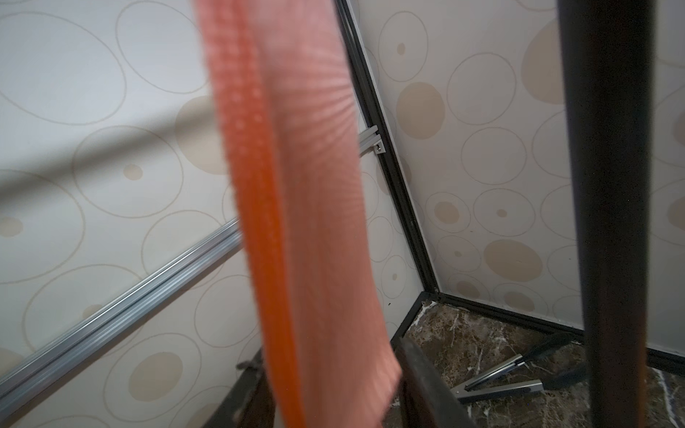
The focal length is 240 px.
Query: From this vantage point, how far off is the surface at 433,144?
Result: Estimated at 50.6 cm.
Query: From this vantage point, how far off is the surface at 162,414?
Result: Estimated at 32.1 cm.
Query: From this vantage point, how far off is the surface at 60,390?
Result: Estimated at 25.9 cm.
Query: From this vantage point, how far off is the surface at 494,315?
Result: Estimated at 56.2 cm.
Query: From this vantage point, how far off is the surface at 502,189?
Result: Estimated at 46.3 cm.
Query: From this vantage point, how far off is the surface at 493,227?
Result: Estimated at 51.5 cm.
